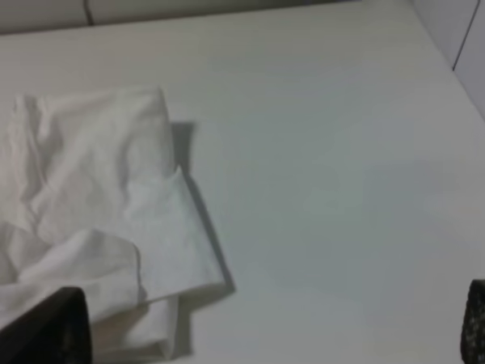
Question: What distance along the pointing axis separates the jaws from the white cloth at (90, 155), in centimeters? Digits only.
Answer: 35.2

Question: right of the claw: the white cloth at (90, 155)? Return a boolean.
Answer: False

